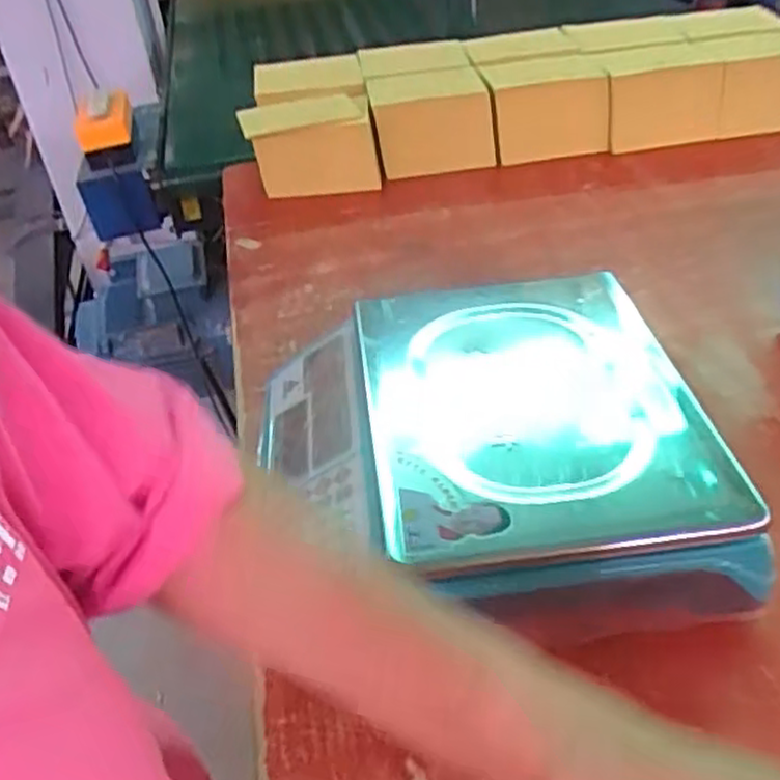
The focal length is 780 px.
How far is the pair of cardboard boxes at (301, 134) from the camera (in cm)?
110.3
